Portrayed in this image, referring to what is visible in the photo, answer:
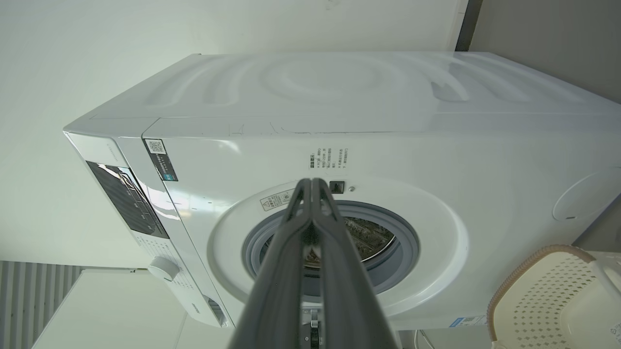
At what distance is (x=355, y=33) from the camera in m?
0.764

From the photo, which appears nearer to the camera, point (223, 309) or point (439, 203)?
point (439, 203)

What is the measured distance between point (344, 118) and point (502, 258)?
41.8 centimetres

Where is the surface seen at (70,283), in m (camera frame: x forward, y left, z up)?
(1.374, 1.450, -0.677)

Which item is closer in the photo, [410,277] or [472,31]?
[410,277]

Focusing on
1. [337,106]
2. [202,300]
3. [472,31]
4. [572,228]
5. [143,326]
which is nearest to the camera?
[337,106]

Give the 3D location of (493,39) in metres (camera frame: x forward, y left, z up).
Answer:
(0.658, -0.523, 0.379)

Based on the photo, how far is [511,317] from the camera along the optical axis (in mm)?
476

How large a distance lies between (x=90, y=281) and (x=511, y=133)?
2012 millimetres

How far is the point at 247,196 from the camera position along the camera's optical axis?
1.114 feet

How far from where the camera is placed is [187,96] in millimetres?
386

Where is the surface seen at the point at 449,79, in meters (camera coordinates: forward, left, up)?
(0.464, -0.276, 0.183)

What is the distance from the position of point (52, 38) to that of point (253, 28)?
2.219ft

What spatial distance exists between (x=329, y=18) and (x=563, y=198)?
72.9cm

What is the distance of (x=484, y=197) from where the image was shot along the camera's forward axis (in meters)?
0.344

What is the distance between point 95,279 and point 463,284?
1869 millimetres

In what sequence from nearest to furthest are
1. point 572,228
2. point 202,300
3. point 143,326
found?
point 572,228, point 202,300, point 143,326

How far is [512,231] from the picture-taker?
39.3cm

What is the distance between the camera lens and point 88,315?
3.950 feet

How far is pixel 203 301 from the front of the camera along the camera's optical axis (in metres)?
0.547

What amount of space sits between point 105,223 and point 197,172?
1.330 metres

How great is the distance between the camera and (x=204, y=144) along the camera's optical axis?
289 mm
